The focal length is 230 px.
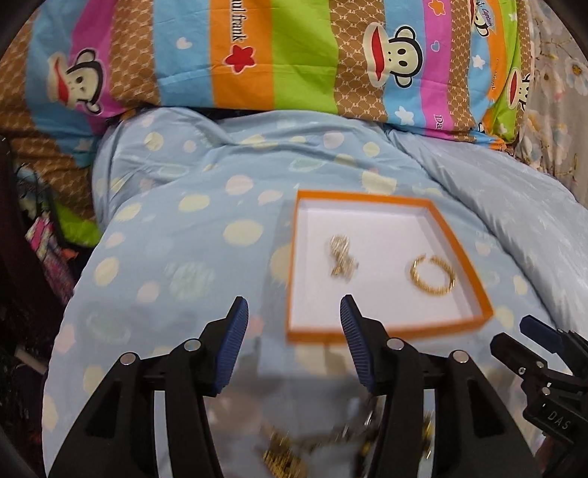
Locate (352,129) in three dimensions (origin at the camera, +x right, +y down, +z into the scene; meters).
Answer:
(0.123, -0.229, 0.437)

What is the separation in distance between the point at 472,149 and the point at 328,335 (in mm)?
757

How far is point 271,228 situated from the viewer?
29.3 centimetres

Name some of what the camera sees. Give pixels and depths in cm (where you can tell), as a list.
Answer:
- pearl bracelet (342, 256)
- striped monkey-print pillow (292, 53): 38.5 cm
- orange-rimmed white box (386, 290): 22.2 cm
- open gold bangle (433, 275)

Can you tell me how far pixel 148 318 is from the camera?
0.189 meters

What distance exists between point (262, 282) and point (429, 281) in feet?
0.612

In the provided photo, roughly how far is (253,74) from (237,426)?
561 mm

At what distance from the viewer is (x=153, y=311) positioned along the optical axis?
0.643 feet

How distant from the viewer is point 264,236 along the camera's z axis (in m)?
0.282

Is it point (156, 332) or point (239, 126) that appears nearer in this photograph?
point (156, 332)

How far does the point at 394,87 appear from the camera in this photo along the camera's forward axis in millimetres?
471

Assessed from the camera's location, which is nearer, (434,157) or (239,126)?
(434,157)

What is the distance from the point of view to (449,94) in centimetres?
50.1

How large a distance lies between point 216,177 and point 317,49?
1.184 ft

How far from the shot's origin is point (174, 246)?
266 mm

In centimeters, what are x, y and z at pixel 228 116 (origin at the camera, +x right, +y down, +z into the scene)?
(-15.8, -29.7, 48.7)

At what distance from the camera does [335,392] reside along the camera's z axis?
0.148m

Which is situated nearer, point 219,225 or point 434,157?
point 219,225
